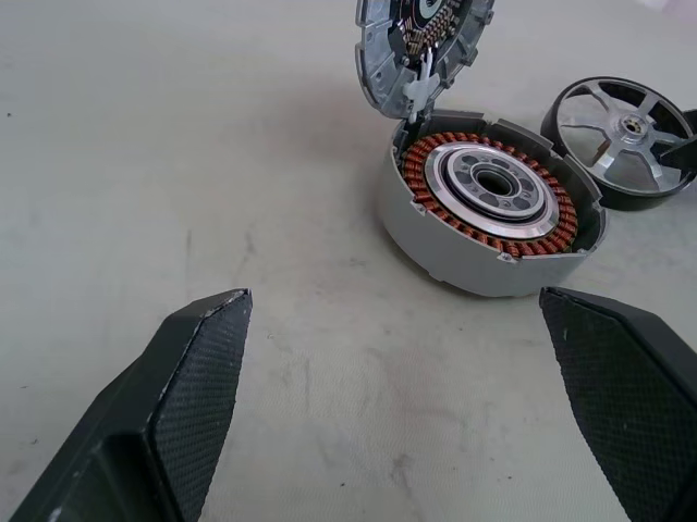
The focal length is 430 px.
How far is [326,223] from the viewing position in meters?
0.141

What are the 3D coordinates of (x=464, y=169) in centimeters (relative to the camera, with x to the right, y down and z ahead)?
(3.8, -3.1, 14.1)

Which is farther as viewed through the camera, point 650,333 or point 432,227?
point 432,227

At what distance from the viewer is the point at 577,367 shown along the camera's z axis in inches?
3.28

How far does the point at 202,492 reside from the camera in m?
0.068

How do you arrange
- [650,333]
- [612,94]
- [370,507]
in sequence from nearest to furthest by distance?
[650,333], [370,507], [612,94]

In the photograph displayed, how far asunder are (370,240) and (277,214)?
3.2 cm

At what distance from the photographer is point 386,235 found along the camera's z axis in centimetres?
14.4

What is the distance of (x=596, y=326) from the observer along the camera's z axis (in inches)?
3.02

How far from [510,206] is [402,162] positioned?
0.038m

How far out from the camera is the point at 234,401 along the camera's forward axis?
91 mm

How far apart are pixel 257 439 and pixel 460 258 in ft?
0.236

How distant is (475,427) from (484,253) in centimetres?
4.5

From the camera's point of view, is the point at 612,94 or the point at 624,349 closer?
the point at 624,349

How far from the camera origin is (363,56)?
0.108 metres

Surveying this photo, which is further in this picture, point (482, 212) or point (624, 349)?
point (482, 212)

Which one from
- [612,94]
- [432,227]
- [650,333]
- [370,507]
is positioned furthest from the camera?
[612,94]

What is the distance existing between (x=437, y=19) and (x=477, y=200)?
0.057m

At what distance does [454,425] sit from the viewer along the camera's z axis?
0.103 meters

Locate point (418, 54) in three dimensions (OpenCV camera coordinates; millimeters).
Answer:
(22, -65, 133)

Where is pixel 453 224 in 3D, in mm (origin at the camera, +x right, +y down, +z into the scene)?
(31, -12, 128)

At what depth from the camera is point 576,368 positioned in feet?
0.275

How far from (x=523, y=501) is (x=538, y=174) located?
0.352 ft
